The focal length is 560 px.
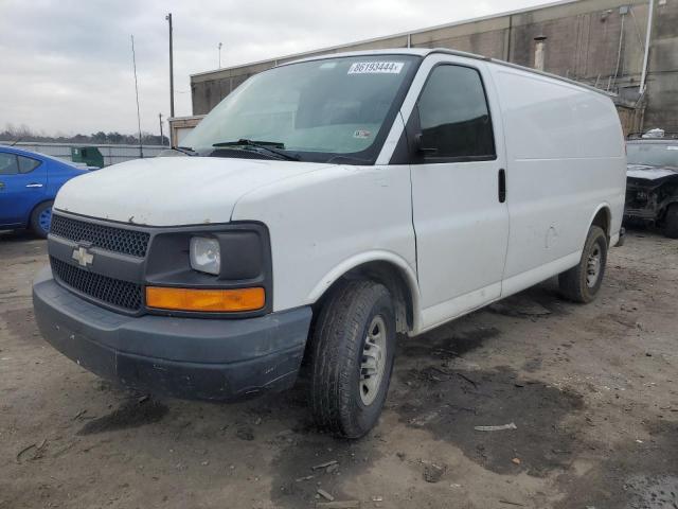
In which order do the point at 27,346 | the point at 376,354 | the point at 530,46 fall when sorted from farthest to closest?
the point at 530,46
the point at 27,346
the point at 376,354

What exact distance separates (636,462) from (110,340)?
261 centimetres

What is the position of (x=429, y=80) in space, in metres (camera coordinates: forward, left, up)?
(3.27, -0.53, 1.02)

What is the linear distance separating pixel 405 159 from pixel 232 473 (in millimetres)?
1805

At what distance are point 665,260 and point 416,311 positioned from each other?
6.62 meters

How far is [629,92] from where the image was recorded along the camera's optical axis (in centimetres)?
2084

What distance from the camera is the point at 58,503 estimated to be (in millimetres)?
2441

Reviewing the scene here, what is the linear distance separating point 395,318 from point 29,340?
9.98ft

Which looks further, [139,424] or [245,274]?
[139,424]

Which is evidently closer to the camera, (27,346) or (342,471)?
(342,471)

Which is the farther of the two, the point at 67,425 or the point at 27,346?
the point at 27,346

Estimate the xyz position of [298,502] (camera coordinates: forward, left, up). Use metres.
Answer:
(2.46, 0.18, -1.09)

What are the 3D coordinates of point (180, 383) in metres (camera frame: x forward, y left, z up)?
(2.31, 0.66, -0.53)

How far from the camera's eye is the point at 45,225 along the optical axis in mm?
8977

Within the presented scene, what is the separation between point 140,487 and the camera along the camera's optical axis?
2557 mm

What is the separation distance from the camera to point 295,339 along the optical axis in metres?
2.42

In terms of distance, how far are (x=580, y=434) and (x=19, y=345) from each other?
4.00 meters

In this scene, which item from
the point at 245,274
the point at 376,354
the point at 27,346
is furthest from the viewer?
the point at 27,346

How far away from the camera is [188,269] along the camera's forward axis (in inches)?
92.7

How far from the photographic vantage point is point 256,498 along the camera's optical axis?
248 cm

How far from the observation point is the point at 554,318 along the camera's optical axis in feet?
17.1

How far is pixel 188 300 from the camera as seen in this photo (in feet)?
7.64

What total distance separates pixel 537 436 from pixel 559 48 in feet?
78.1
